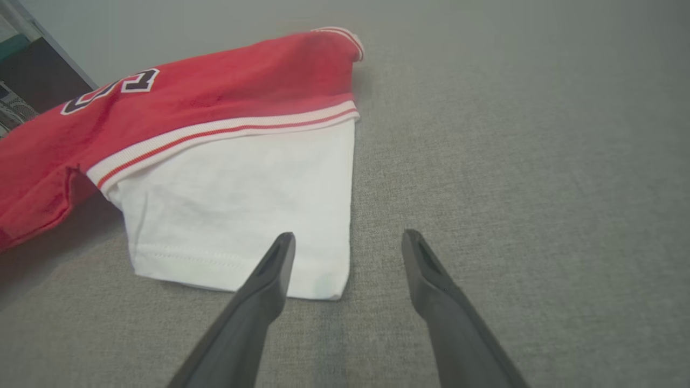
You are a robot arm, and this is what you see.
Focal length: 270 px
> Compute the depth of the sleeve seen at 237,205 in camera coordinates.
14.3 cm
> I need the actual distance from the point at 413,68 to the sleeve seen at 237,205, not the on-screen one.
16.4 cm
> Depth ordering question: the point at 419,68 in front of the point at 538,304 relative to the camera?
no
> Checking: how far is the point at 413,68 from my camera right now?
20.1 cm
